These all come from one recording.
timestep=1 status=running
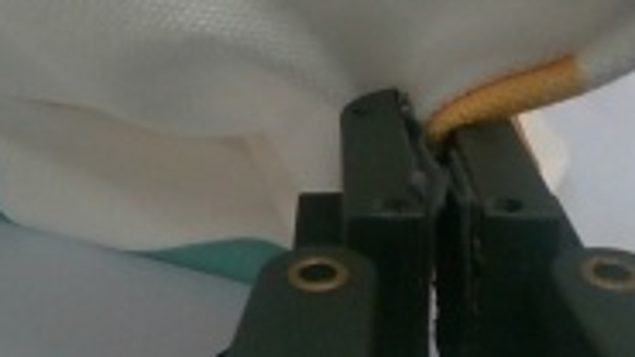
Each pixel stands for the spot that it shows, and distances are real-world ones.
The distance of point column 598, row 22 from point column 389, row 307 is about 4 cm.
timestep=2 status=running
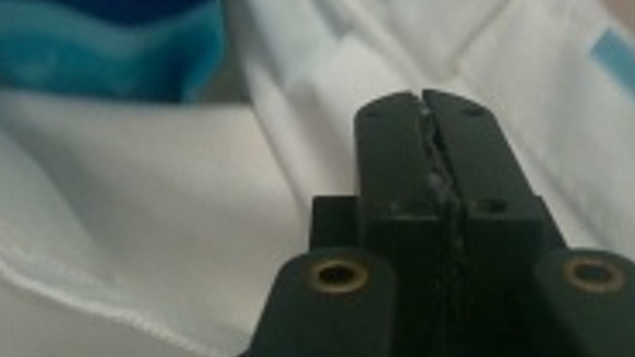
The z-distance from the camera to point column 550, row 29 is 22 cm.
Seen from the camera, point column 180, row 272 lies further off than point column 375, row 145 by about 10 cm.
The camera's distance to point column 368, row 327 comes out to 7 cm.
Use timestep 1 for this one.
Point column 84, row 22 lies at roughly 10 cm from the camera.
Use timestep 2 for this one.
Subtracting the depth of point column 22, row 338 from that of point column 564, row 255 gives -11 cm.
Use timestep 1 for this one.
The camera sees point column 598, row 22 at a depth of 9 cm.
